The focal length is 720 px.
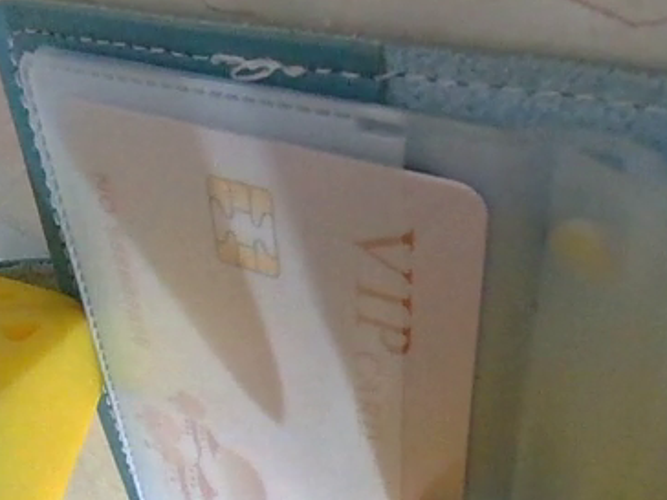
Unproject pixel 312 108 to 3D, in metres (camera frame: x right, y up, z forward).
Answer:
(-0.002, 0.014, 0.071)

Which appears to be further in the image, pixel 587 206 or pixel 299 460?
pixel 299 460

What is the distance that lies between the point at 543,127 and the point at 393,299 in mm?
24

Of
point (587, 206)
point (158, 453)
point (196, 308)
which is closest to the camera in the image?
point (587, 206)

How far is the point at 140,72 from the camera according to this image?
3.18 inches

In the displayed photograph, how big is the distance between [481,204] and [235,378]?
4.6 cm

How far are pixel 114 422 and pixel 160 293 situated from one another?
0.036m

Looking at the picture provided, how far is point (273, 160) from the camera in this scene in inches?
2.98

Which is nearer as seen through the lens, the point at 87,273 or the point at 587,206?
the point at 587,206

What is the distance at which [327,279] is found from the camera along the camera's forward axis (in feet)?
0.259

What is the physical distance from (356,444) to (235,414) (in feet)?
0.065

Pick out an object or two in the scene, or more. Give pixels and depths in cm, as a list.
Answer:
- pale credit card (306,306): 8.3 cm
- teal card holder (655,105): 5.7 cm

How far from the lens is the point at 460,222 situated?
6.7 cm

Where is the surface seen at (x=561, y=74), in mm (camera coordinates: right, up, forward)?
(19, 15, 61)

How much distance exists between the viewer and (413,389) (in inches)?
3.14

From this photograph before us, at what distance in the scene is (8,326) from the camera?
0.327 ft

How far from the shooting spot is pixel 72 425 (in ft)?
0.343

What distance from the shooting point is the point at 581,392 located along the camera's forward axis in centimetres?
6.8
